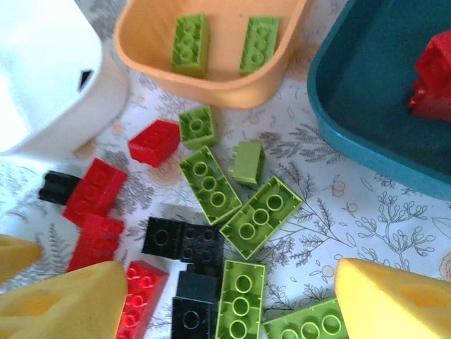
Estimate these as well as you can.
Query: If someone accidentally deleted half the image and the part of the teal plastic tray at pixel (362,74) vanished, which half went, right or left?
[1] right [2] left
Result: [1] right
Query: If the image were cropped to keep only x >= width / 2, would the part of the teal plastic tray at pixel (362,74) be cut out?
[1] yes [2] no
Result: [2] no
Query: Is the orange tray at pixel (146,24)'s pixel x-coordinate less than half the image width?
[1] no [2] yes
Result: [2] yes
